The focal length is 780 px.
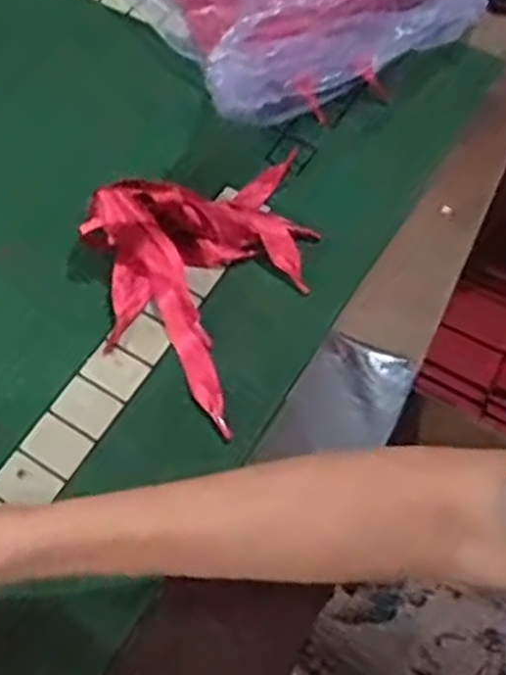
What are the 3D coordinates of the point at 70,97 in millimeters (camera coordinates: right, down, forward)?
(-165, -217, 690)

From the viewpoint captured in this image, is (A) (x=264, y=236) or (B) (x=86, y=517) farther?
(A) (x=264, y=236)

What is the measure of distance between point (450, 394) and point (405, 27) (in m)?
0.371

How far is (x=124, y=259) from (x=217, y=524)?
24.2 cm

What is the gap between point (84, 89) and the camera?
26.94 inches

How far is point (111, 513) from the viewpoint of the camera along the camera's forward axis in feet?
1.203

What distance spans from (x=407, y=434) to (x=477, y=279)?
0.737 ft

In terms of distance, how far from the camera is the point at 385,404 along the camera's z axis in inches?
20.22

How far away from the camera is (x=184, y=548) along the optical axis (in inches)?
14.53

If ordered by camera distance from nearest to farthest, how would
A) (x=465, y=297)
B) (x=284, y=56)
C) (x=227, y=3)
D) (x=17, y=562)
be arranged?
(x=17, y=562), (x=284, y=56), (x=227, y=3), (x=465, y=297)

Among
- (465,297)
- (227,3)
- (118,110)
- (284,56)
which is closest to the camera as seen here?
(284,56)

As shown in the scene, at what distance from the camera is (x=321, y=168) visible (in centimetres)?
68.9

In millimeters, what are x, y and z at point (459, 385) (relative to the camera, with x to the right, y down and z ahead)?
(206, 48, 799)

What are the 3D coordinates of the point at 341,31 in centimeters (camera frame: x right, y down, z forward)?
(6.2, -21.6, 55.0)

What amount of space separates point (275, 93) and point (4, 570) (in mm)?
354

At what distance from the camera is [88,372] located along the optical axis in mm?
515

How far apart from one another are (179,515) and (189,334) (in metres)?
0.178

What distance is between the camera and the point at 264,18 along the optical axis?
0.530 metres

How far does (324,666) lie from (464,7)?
0.530 metres

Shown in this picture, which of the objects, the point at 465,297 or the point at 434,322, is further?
the point at 465,297

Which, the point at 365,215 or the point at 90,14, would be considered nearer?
the point at 90,14

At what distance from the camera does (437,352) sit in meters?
0.809

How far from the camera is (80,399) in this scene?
19.86 inches
